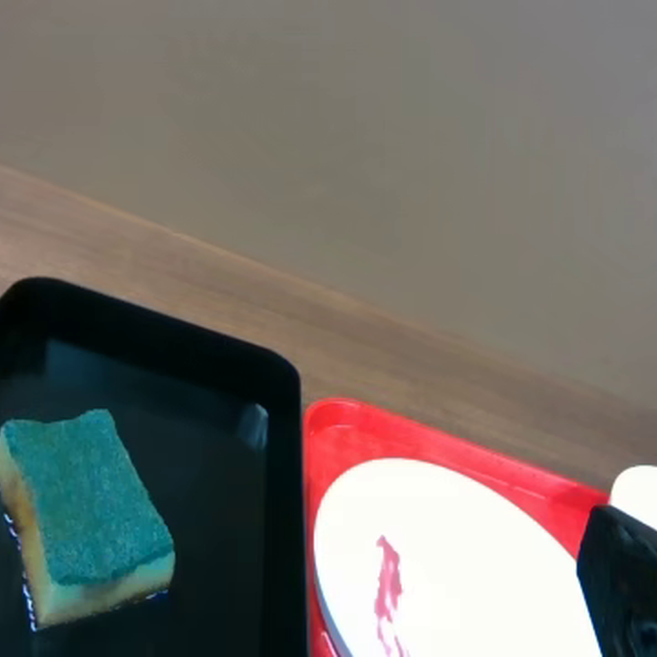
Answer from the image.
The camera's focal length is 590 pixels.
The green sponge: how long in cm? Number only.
9

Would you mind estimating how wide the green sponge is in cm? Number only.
5

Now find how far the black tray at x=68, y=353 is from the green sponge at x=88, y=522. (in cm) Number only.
16

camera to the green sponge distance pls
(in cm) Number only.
25

